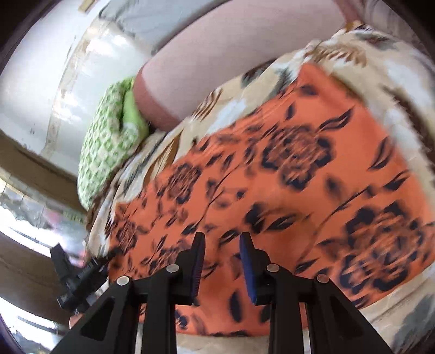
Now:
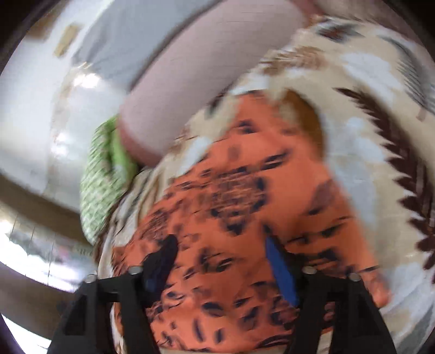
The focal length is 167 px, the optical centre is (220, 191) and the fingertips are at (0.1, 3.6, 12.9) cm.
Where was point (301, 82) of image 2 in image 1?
[347, 71]
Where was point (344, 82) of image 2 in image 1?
[386, 82]
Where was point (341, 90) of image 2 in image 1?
[383, 88]
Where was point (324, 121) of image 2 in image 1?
[370, 105]
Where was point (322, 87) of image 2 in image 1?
[367, 80]
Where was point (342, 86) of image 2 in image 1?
[385, 84]
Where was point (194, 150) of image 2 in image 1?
[228, 112]
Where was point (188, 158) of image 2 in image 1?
[220, 119]
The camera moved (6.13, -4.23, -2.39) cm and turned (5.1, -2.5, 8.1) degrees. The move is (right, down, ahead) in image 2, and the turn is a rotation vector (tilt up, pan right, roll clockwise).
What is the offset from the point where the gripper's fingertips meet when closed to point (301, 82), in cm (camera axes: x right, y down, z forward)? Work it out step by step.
Match in image 1: (347, 71)
Lens distortion: too large to triangulate
Depth ≈ 18.6 cm
Right of the camera ≈ 12.0 cm
Down from the camera ≈ -16.1 cm
From the fingertips = (right, down, depth) − fingertips = (12.0, -16.1, 18.6) − (0.1, 3.6, 12.9) = (11.9, -19.7, 5.7) cm
Would closing now pinch that exact spot? no
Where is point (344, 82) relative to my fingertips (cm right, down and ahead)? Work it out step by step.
Match in image 1: (386, 82)
Lens distortion: too large to triangulate
Depth ≈ 13.2 cm
Right of the camera ≈ 15.7 cm
Down from the camera ≈ -13.8 cm
From the fingertips = (right, down, depth) − fingertips = (15.7, -13.8, 13.2) − (0.1, 3.6, 12.9) = (15.6, -17.4, 0.3) cm
Would closing now pinch that exact spot? no
